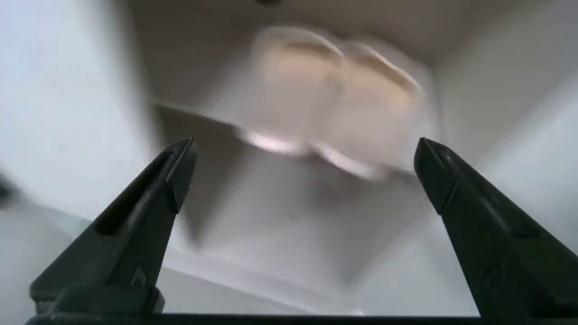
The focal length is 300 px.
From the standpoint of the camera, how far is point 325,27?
1.281ft

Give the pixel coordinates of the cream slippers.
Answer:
(339, 99)

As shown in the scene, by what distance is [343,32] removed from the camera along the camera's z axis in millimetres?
392
